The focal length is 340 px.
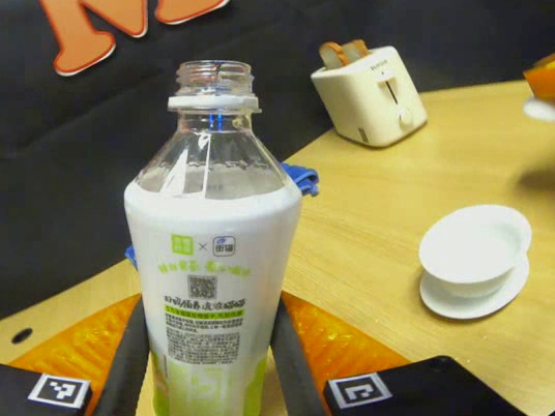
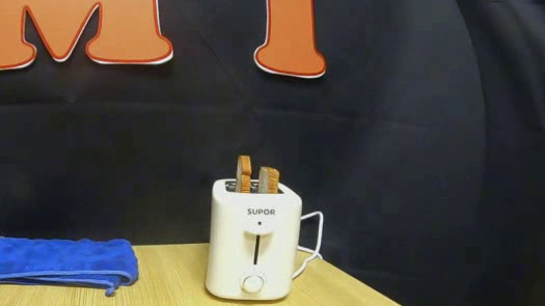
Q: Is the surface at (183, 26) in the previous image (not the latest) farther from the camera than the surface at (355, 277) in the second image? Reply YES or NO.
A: NO
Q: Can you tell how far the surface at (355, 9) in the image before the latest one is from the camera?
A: 0.717 m
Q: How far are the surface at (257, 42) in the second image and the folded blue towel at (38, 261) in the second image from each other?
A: 0.642 m
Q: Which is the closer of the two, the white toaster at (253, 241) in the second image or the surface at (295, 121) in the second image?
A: The white toaster at (253, 241) in the second image
